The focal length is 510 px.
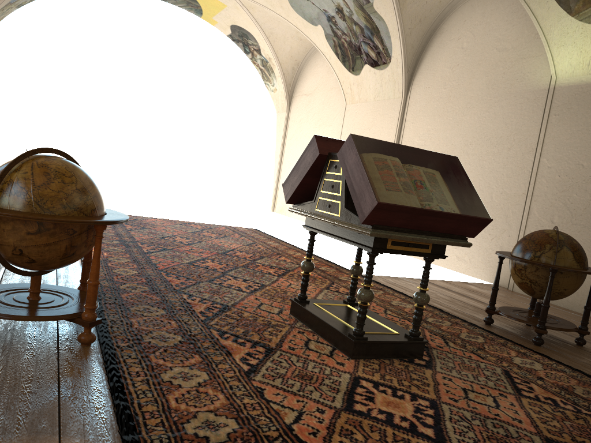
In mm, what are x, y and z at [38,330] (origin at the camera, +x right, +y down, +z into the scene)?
(-2037, 785, 4054)

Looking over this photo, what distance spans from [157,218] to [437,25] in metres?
8.63

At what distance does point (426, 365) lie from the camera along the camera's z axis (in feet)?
15.2

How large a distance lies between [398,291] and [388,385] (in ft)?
13.7

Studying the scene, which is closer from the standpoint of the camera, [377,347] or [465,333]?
[377,347]

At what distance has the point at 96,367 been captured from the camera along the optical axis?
3545 millimetres

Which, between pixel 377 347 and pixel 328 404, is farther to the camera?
pixel 377 347

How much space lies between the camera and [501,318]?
24.1 ft

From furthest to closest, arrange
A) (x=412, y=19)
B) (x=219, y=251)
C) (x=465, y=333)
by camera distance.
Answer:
(x=412, y=19), (x=219, y=251), (x=465, y=333)

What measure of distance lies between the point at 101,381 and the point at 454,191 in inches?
128

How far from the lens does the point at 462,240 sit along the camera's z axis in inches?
182

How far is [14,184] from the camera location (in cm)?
360

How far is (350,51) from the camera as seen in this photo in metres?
15.4

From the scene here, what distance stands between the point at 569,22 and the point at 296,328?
7944mm

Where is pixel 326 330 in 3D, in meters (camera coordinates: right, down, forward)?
(0.30, 0.95, 4.92)

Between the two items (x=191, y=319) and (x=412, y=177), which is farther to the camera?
(x=191, y=319)

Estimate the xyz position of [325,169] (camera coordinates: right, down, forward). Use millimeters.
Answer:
(292, -613, 5020)

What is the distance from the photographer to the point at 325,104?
722 inches

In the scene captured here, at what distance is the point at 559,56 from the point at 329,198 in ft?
23.8

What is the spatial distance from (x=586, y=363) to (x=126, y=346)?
4.90 m

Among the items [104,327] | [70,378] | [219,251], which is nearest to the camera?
[70,378]

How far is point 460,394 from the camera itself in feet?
13.4

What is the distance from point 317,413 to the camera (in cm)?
332
